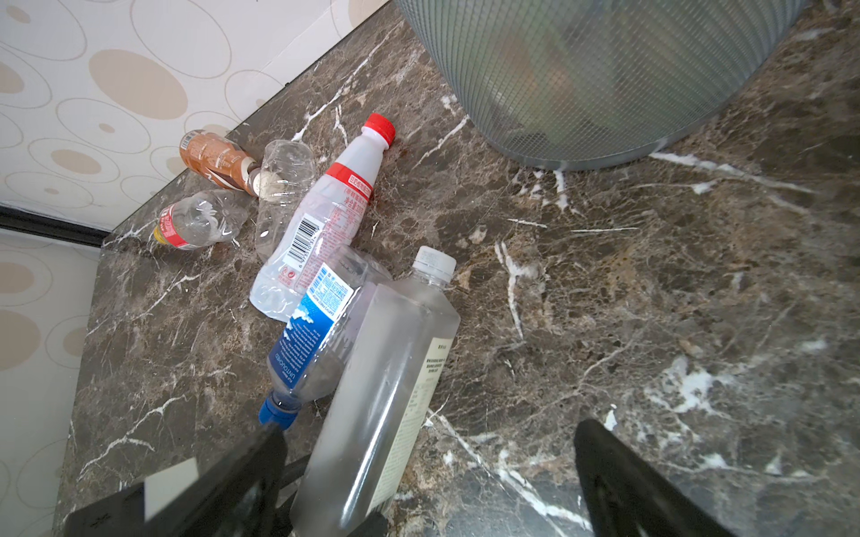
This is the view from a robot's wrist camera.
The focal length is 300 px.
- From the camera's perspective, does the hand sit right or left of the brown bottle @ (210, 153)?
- right
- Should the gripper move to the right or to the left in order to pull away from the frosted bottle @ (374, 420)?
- right
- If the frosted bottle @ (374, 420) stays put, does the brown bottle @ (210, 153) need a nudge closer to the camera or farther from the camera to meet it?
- closer
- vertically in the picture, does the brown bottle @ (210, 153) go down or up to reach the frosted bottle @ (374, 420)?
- down
